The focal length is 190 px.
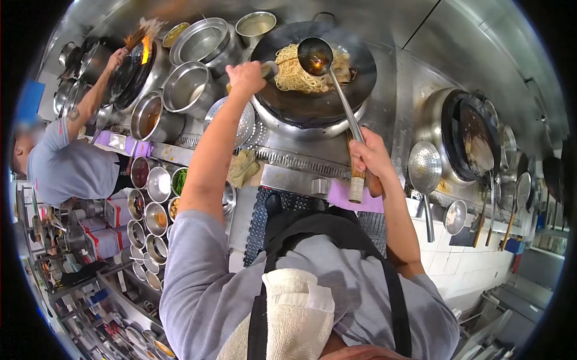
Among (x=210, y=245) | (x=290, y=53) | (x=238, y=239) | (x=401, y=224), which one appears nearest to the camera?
(x=210, y=245)

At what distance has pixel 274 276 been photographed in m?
0.18

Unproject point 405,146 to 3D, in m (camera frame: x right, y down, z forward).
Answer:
(0.464, -0.138, 0.655)

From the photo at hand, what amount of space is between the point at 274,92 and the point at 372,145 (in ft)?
1.24

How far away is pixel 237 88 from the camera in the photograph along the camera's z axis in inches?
14.83

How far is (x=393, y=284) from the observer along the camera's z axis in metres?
0.22

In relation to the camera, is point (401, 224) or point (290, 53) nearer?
point (401, 224)

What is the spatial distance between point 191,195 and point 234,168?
1.181 feet

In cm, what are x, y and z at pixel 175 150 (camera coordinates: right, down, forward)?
(-51.9, -12.7, 68.8)

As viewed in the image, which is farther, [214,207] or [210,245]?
[214,207]

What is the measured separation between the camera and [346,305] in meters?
0.19

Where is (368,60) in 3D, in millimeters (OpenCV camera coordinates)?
(263, -419, 508)

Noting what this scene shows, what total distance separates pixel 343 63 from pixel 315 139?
0.34 metres

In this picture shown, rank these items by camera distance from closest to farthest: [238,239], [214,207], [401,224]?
1. [214,207]
2. [401,224]
3. [238,239]

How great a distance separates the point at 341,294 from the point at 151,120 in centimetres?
97.4

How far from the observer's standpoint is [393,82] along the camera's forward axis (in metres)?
0.70

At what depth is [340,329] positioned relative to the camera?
153 millimetres

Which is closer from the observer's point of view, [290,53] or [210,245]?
[210,245]

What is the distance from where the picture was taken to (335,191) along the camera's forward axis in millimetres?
654

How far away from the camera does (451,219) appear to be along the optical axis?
60.6cm

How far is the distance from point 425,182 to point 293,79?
2.375 feet

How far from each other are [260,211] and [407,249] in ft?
3.78

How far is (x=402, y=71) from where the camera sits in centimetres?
63.1
